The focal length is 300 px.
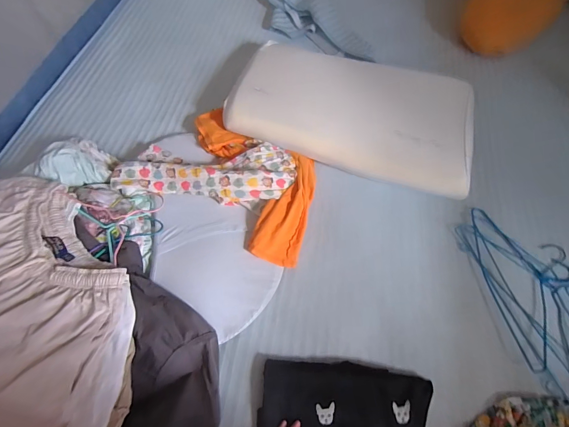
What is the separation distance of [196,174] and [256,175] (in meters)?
0.144

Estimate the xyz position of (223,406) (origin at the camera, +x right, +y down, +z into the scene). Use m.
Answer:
(-0.117, 0.375, 0.622)

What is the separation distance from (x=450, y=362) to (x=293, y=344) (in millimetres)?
335

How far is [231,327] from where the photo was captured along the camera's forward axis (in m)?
0.644

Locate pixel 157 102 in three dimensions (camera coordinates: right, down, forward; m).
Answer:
(-0.392, -0.347, 0.957)

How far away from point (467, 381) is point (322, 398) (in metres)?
0.307

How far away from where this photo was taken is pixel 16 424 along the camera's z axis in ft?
1.741

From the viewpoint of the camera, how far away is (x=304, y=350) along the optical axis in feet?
2.147

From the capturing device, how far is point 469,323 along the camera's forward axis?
674mm

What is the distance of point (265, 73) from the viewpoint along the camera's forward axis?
2.760 feet

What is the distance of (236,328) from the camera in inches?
25.36

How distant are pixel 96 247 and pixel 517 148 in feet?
3.558

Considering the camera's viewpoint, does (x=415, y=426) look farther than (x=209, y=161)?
No

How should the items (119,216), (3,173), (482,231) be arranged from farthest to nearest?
1. (3,173)
2. (482,231)
3. (119,216)

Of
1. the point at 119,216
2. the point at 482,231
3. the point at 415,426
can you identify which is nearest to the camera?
the point at 415,426

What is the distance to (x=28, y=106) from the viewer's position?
0.899 meters

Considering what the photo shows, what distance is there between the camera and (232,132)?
0.821 m

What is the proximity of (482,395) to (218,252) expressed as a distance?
0.620m

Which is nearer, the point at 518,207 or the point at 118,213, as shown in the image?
the point at 118,213

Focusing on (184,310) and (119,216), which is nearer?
(184,310)

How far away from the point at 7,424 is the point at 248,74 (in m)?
0.859

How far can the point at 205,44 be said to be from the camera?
105.5 cm

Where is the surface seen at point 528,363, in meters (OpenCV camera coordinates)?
(0.508, 0.309, 0.620)
